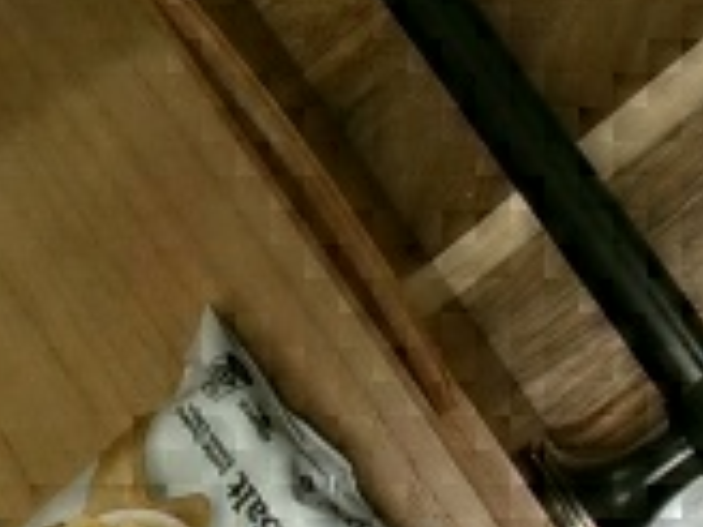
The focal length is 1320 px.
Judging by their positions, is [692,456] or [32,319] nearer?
[692,456]

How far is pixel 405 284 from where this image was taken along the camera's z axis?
366 mm

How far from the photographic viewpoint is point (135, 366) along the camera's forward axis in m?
0.450

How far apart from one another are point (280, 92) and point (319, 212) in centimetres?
4.2

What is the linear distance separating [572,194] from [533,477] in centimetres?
8.1

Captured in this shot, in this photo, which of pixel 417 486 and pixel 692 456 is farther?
pixel 417 486

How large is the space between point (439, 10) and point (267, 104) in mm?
56

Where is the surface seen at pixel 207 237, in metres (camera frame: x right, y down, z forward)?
(-0.046, -0.009, 0.446)

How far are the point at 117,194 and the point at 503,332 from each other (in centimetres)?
13.5

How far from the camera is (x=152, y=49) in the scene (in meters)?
0.457

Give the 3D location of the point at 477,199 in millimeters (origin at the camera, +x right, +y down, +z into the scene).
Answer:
(42, -21, 441)

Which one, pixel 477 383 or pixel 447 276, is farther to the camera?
pixel 447 276

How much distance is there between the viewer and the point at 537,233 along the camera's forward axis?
1.429 feet

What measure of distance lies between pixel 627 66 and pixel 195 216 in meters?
0.151

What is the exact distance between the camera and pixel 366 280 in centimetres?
36.5

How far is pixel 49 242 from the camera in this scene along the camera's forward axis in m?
0.460

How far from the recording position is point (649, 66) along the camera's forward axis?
433mm

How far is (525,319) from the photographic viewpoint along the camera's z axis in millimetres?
435

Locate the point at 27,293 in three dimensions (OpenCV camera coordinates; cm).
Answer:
(-10.4, 0.9, 46.1)

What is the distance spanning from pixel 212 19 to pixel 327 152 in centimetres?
5.2

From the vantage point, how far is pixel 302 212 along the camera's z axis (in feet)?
1.215
